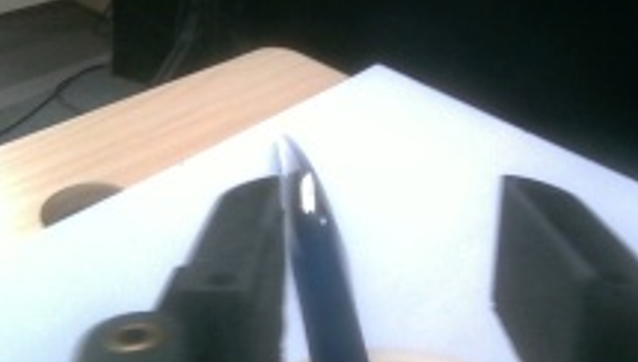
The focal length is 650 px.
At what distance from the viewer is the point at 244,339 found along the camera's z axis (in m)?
0.075

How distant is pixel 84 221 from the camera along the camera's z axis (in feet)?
1.023

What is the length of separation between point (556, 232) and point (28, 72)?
182.8cm

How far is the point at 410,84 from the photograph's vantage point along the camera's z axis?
478 mm

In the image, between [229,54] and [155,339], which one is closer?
[155,339]

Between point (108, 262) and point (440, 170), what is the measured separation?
20.0 centimetres

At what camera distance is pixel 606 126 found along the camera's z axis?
643mm

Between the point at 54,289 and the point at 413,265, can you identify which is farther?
the point at 413,265

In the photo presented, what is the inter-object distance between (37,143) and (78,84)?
4.639 feet

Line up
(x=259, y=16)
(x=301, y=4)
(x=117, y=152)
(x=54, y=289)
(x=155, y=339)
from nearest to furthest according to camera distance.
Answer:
(x=155, y=339), (x=54, y=289), (x=117, y=152), (x=301, y=4), (x=259, y=16)

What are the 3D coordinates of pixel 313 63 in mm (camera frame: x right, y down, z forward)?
(-5, -96, 532)

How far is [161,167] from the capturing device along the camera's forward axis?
0.391 meters

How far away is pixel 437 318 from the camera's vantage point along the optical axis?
29.2cm

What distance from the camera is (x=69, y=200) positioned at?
1.165 ft

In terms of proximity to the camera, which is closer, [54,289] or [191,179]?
[54,289]

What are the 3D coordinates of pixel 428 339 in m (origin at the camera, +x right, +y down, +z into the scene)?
(0.048, 0.070, 0.281)

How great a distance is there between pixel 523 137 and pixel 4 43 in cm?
173.6

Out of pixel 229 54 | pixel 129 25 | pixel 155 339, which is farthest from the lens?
pixel 129 25

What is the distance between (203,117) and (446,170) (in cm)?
16.9

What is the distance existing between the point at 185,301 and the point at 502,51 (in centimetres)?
68.0

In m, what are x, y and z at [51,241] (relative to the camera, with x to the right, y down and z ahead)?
(-0.123, 0.028, 0.298)

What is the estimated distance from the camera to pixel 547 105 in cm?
67.8

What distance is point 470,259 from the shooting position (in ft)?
1.078
